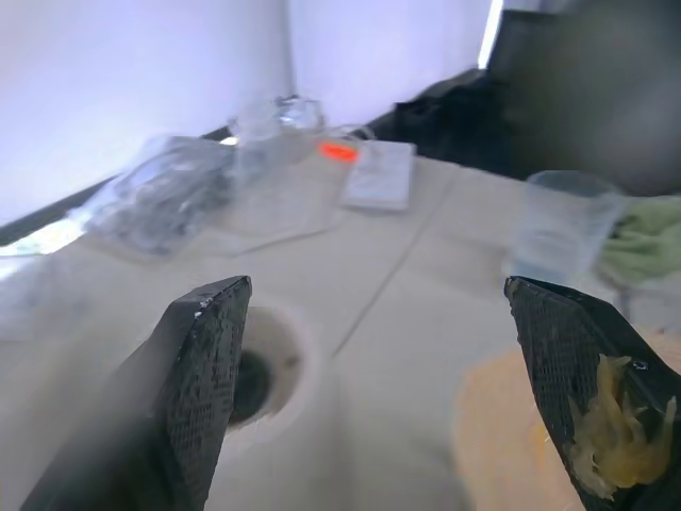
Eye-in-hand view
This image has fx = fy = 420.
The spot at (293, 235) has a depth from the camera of 53.1 centimetres.
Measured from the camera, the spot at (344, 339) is 40.3 centimetres away.
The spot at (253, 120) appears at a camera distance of 50.3 centimetres.
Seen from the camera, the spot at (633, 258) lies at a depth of 45.9 centimetres.
